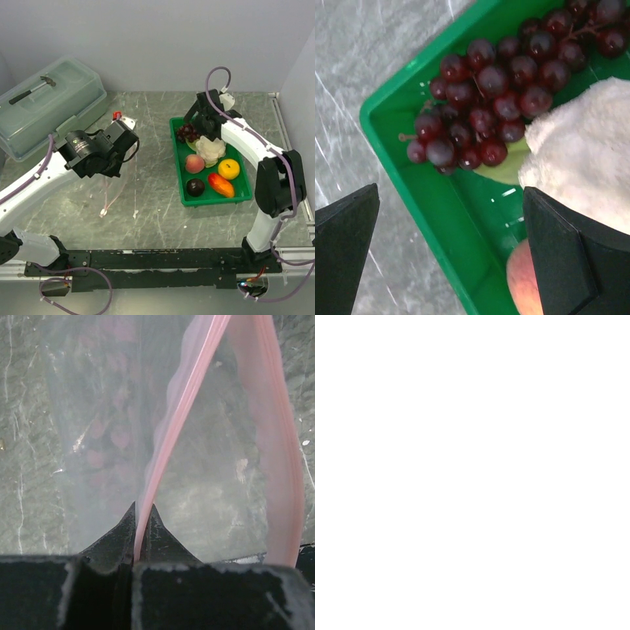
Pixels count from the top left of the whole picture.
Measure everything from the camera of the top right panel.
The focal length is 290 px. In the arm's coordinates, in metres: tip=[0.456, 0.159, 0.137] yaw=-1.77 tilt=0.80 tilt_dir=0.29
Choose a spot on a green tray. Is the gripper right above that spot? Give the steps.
Green tray: at (398, 157)
Going straight down, the gripper lands at: (497, 165)
Gap right in the picture ~ -0.087 m
Gap up in the picture ~ 0.000 m
Picture right, in the arm's axes = (cos(yaw), sin(yaw)) = (cos(-1.77), sin(-1.77)) = (-0.198, -0.980)
Picture up, in the arm's axes = (-sin(yaw), cos(yaw)) = (0.980, -0.198)
Move = gap right * picture right + gap up * picture up = -0.087 * (-0.198, -0.980) + 0.000 * (0.980, -0.198) = (0.017, 0.085) m
New position = tip + move = (0.456, 0.159) + (0.017, 0.085) = (0.473, 0.244) m
Distance to move = sqrt(0.017**2 + 0.085**2) = 0.087 m
Lined up (within 0.02 m)? 0.087 >= 0.02, so no
